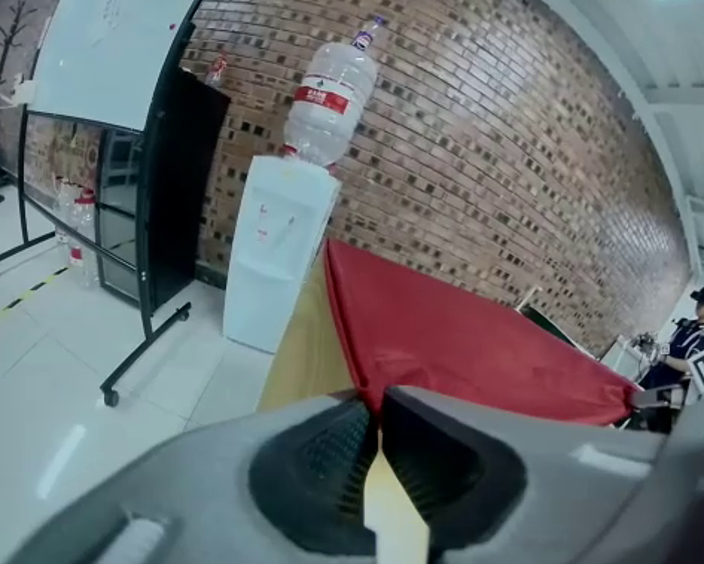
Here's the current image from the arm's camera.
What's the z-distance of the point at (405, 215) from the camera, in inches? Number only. 44.7
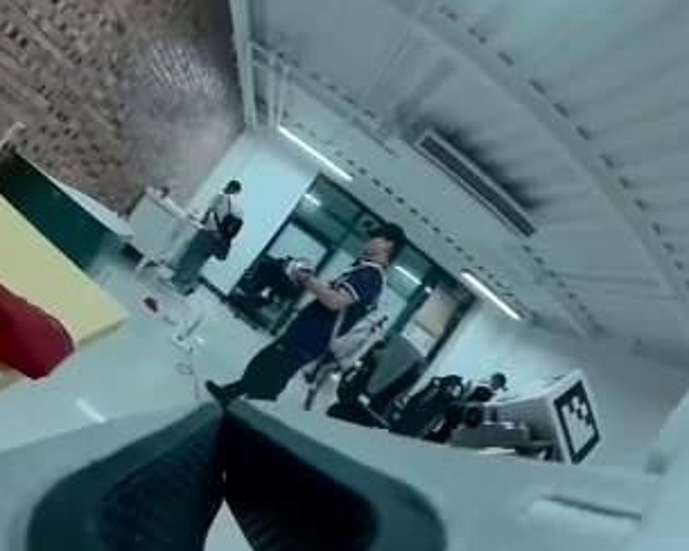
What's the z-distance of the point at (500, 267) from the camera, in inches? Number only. 176.8
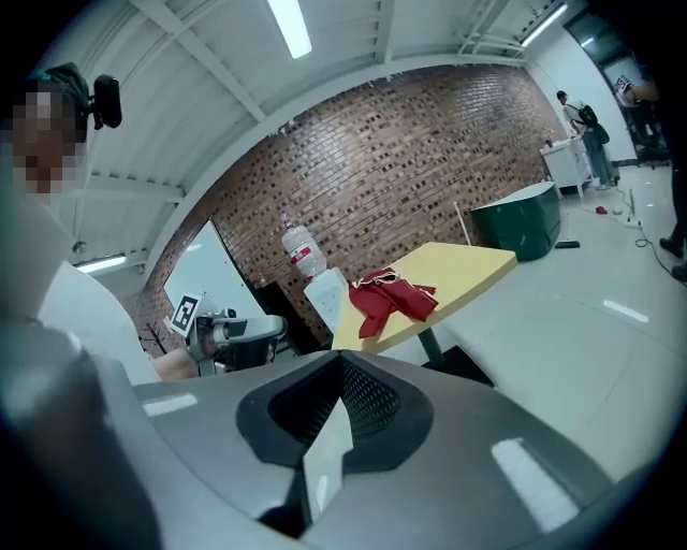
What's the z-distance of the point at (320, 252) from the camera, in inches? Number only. 55.3
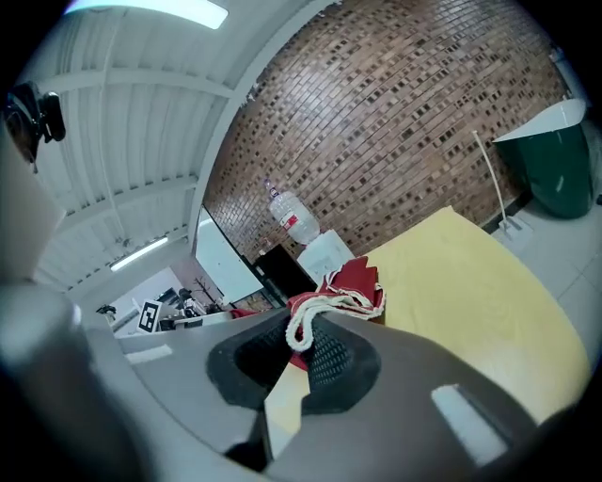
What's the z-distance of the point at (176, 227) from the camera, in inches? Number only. 109.1
